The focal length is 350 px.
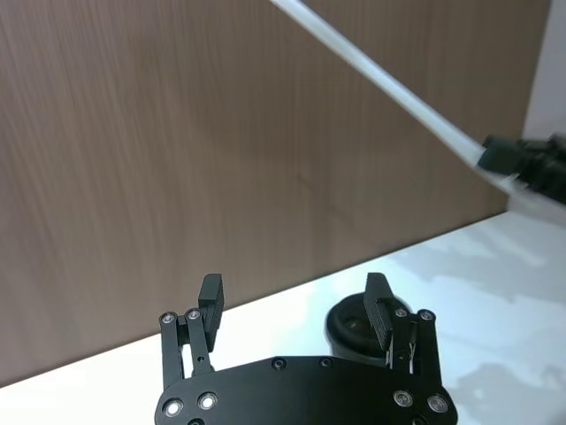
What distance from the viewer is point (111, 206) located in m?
0.372

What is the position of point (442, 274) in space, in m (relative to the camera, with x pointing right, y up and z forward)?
(0.248, -0.106, 0.544)

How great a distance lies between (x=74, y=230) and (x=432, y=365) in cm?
36.1

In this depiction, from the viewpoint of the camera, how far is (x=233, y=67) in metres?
0.406

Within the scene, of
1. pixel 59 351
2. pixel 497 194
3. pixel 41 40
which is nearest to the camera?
pixel 41 40

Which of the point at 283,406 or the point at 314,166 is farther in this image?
the point at 314,166

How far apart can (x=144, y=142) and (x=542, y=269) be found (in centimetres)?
62.7

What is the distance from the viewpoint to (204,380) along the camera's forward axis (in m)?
0.113

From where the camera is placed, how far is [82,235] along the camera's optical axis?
0.365m

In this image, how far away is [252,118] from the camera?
16.93 inches

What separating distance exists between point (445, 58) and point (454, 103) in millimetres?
79

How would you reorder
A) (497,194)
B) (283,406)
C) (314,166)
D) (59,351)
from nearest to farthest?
(283,406), (59,351), (314,166), (497,194)

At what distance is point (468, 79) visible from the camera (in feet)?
1.967

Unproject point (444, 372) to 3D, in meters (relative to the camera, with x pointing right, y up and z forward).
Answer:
(0.167, -0.173, 0.361)

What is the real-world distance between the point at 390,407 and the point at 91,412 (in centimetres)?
36.8

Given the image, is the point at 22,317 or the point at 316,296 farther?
the point at 316,296

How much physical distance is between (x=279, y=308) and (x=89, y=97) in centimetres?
34.8

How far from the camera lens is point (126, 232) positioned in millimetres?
385

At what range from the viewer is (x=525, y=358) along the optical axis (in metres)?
0.378

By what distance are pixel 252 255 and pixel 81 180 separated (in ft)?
0.731

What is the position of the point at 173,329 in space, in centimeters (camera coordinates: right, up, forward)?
(-4.6, -5.1, 14.4)

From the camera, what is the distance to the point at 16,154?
323mm

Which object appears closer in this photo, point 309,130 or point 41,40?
point 41,40
